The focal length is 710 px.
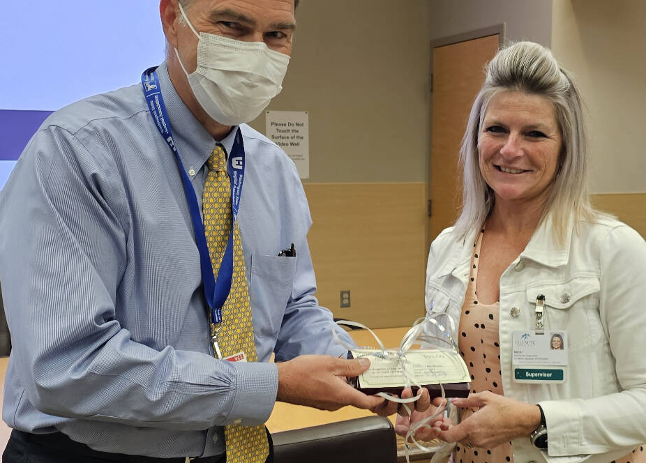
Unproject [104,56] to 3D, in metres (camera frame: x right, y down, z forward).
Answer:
(-1.20, -0.96, 3.89)

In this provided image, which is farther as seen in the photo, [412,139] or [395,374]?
[412,139]

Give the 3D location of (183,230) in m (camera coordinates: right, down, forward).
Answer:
(-0.24, 0.00, 1.22)

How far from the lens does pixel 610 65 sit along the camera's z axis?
13.7 ft

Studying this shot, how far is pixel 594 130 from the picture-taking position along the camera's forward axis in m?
4.16

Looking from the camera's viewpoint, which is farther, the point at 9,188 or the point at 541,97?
the point at 541,97

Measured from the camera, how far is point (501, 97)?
5.19ft

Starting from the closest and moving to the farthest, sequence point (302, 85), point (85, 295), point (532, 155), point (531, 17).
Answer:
point (85, 295) → point (532, 155) → point (531, 17) → point (302, 85)

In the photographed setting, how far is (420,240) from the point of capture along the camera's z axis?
5.54 metres

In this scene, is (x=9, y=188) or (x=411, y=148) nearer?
(x=9, y=188)

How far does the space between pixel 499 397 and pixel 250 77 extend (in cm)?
79

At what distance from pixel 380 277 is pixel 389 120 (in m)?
1.21

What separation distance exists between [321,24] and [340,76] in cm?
40

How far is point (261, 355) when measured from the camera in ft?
4.58

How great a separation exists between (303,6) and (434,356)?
4.02 m

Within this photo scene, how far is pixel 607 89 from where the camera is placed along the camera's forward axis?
419 centimetres

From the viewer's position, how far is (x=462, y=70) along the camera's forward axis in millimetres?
4956

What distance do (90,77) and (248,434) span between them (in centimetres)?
310

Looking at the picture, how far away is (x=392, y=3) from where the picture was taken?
17.3ft

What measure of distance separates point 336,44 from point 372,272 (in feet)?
5.68

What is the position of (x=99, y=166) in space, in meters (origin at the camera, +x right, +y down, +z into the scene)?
(-0.36, -0.11, 1.15)

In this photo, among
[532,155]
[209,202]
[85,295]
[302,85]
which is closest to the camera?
[85,295]

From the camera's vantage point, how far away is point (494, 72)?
1.60 m
